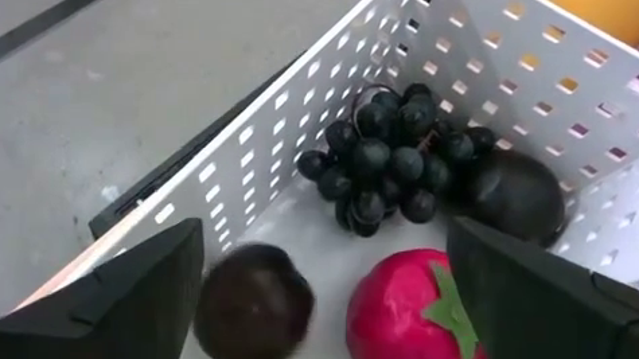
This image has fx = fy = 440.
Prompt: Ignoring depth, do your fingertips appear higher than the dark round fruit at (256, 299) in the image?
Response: Yep.

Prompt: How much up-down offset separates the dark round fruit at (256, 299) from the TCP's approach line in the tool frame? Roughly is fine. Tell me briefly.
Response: Should be 7 centimetres down.

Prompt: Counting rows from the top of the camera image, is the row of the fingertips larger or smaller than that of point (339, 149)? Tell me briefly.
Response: The row number is larger for the fingertips.

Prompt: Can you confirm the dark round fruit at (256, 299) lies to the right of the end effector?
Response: Nope.

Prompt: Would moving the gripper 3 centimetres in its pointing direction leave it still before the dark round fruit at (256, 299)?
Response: Yep.

